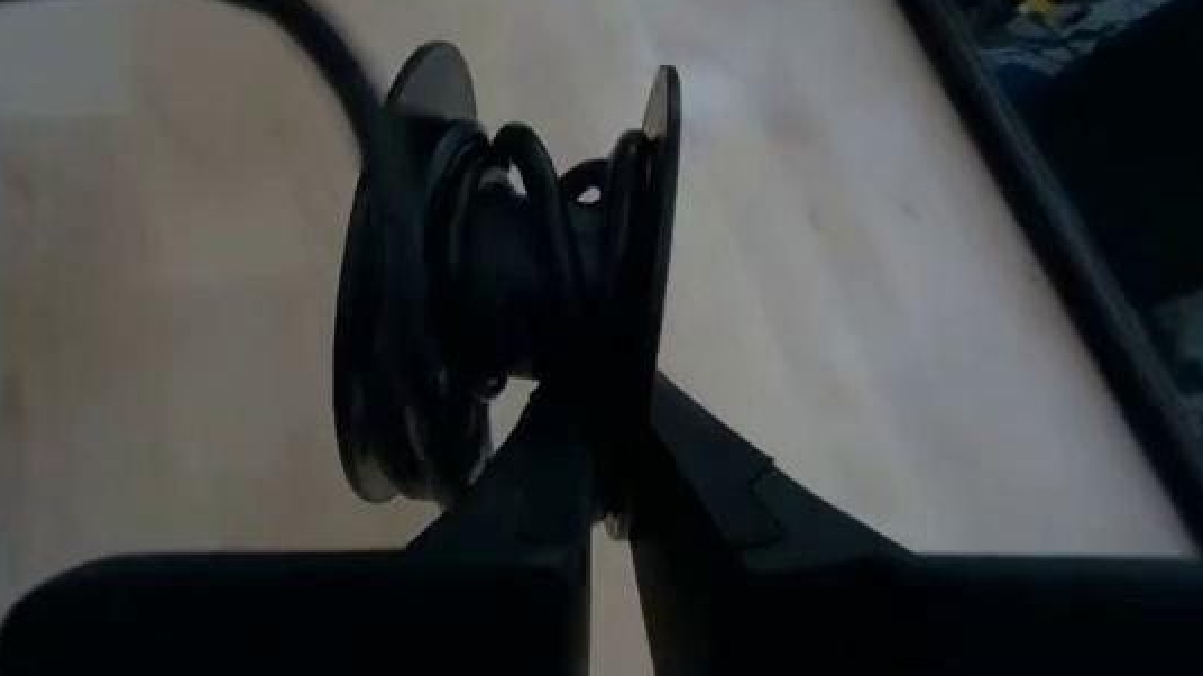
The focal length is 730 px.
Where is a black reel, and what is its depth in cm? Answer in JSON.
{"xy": [544, 250], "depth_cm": 10.5}
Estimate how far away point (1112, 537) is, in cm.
32.6
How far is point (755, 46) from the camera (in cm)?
36.7
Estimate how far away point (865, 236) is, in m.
0.34
